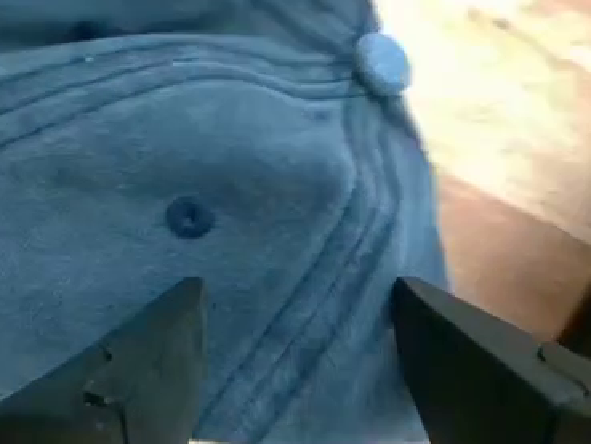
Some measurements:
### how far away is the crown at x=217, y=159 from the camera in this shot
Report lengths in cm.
roughly 10 cm

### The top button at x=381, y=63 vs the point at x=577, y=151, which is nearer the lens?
the top button at x=381, y=63

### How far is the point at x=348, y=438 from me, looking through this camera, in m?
roughly 0.11 m

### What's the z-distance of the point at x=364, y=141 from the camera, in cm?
roughly 12 cm

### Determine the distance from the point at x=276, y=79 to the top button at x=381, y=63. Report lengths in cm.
roughly 3 cm

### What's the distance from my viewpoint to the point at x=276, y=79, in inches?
roughly 5 in

